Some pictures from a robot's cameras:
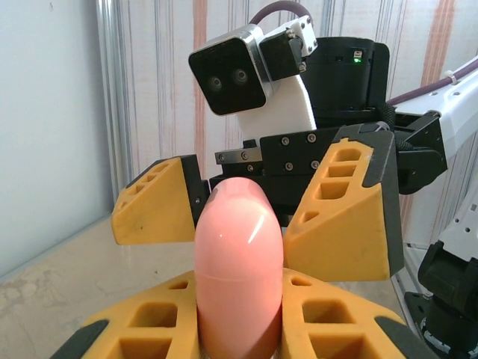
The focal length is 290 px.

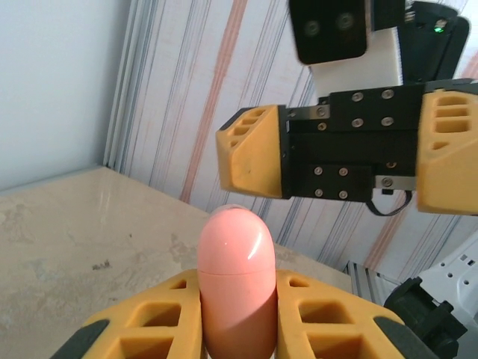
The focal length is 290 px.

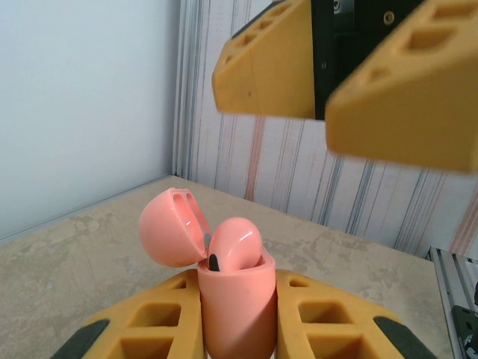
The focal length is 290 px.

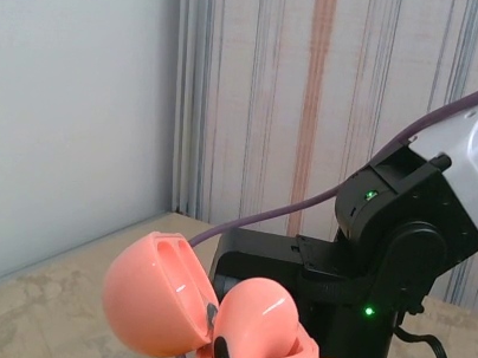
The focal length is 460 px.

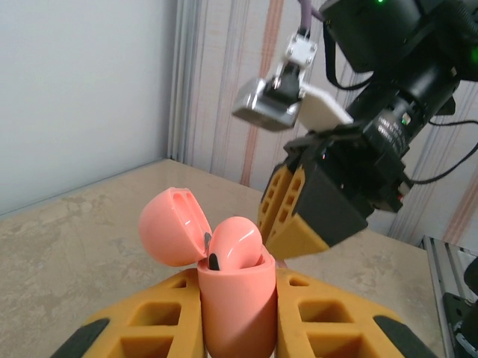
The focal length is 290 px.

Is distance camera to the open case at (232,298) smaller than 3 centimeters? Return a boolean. False
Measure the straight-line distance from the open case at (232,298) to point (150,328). Approximately 2.0 centimeters.
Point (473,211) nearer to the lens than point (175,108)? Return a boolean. True
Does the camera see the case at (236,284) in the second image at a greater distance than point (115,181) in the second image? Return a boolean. False
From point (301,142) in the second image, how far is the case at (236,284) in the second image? Approximately 14.2 centimeters.
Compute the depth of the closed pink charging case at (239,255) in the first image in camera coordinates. Approximately 6.0 centimeters.
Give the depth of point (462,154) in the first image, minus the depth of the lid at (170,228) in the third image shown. 55.3 centimeters.
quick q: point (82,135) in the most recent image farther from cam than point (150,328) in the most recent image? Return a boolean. True
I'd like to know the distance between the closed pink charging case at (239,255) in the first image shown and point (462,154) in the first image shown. Approximately 76.2 centimeters.
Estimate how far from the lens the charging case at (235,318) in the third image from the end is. Approximately 7.4 centimeters.
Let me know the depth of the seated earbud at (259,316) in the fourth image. Approximately 7.6 centimeters.
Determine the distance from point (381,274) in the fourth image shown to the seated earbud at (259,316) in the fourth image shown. Approximately 18.9 centimeters.
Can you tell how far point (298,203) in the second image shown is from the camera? Approximately 75.0 centimeters.
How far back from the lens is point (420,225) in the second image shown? Approximately 67.9 centimeters.
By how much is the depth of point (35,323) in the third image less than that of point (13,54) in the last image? 15.6 centimeters.
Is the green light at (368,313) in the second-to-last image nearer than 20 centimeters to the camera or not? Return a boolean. False
